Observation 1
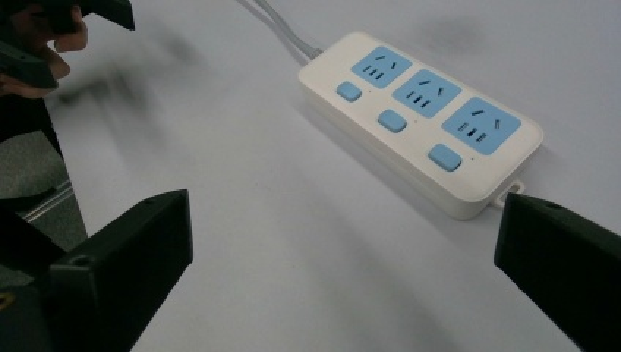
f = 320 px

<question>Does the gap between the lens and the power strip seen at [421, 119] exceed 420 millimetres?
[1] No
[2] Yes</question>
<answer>[1] No</answer>
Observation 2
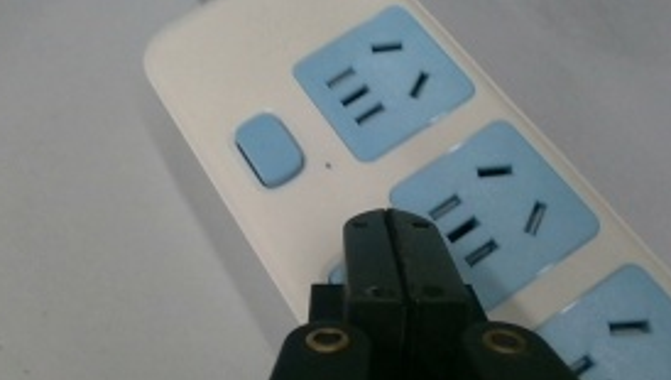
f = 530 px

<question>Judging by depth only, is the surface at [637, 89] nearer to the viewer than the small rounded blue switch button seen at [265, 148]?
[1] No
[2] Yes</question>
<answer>[1] No</answer>
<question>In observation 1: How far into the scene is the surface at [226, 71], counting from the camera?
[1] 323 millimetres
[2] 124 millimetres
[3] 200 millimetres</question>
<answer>[1] 323 millimetres</answer>
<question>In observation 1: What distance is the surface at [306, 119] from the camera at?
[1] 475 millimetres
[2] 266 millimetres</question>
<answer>[2] 266 millimetres</answer>
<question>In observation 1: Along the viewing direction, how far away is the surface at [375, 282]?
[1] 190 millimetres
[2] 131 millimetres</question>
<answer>[1] 190 millimetres</answer>
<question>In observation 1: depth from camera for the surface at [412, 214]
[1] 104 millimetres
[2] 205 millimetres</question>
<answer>[2] 205 millimetres</answer>
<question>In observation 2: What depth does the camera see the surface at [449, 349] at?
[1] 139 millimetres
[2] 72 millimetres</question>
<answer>[2] 72 millimetres</answer>
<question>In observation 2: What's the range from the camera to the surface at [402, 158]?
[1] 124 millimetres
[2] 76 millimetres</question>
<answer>[1] 124 millimetres</answer>
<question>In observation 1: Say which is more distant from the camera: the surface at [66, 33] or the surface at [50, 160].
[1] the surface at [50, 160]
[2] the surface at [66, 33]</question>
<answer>[1] the surface at [50, 160]</answer>
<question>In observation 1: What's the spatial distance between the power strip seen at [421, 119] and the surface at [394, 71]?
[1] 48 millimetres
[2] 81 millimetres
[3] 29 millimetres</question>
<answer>[1] 48 millimetres</answer>
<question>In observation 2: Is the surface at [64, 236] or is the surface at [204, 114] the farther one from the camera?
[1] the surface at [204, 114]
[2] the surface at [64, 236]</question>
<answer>[2] the surface at [64, 236]</answer>
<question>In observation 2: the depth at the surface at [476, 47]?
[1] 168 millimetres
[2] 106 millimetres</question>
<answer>[1] 168 millimetres</answer>
